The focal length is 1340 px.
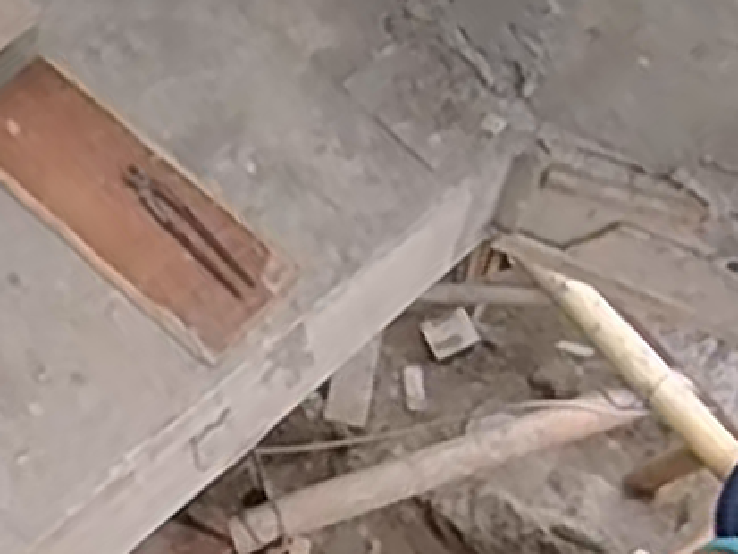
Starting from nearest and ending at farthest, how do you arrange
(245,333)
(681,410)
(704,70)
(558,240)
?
(704,70) → (245,333) → (558,240) → (681,410)

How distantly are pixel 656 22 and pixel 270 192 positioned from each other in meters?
0.524

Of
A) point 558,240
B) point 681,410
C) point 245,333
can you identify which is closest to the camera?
point 245,333

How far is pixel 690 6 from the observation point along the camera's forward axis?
130.0cm

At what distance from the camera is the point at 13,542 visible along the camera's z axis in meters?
1.527

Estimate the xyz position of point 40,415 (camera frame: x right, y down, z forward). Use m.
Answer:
(-0.388, 0.163, 1.562)

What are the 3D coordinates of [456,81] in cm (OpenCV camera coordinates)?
(10.6, -23.8, 165.3)

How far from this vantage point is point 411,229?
5.467ft

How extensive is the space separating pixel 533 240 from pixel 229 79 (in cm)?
48.8

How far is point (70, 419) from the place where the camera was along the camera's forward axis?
1562mm

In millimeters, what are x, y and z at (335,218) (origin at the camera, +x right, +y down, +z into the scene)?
(-42, -71, 1646)

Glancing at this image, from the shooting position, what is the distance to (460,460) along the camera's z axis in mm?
2610

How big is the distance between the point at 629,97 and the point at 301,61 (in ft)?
1.396

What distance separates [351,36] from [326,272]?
0.307 m

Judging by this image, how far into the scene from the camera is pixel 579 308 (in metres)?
2.521

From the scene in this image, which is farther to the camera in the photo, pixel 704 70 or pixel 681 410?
pixel 681 410

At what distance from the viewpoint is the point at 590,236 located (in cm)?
180.9

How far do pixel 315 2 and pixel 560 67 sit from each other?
358mm

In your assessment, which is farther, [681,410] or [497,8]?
[681,410]

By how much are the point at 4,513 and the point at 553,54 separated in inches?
32.13

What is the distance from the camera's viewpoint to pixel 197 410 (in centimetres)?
159.4

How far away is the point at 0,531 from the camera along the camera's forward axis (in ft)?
5.002

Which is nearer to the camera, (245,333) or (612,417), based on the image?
(245,333)
